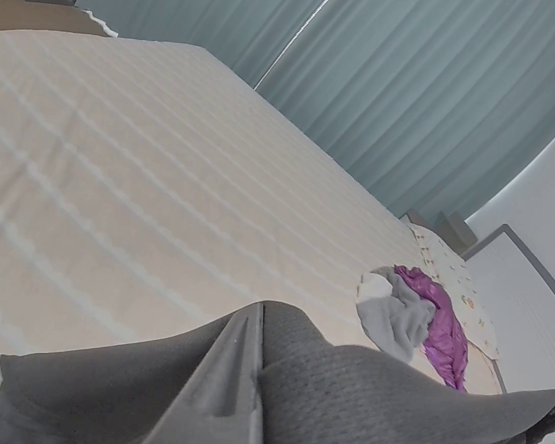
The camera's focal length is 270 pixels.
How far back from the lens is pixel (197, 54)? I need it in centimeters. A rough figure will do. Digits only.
101

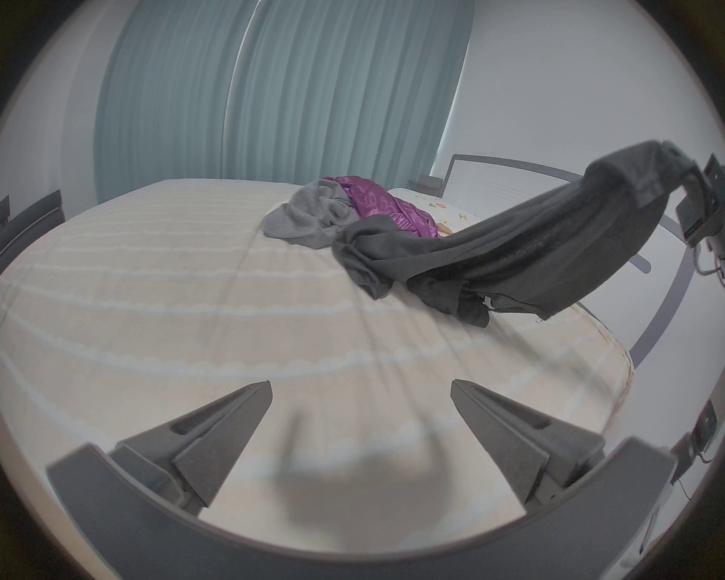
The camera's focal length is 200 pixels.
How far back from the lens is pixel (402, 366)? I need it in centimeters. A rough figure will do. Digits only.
19

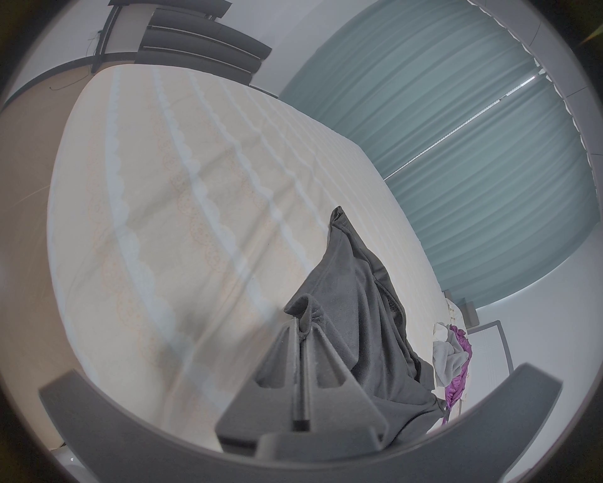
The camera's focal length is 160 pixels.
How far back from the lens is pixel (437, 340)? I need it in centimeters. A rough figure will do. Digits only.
41

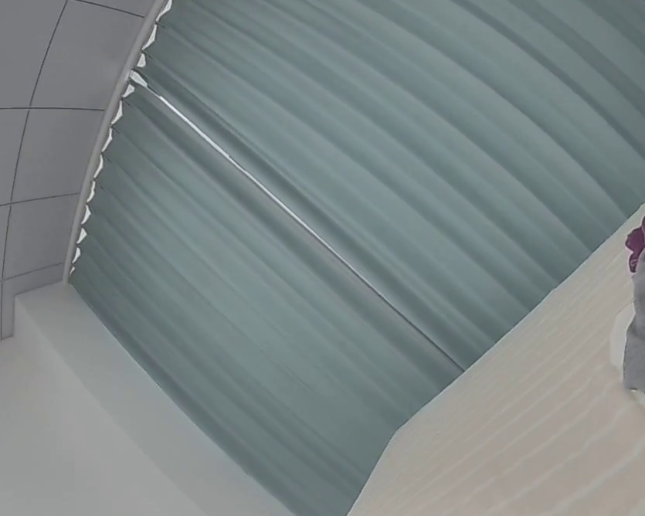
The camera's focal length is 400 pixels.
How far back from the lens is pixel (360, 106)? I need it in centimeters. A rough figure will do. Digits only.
177

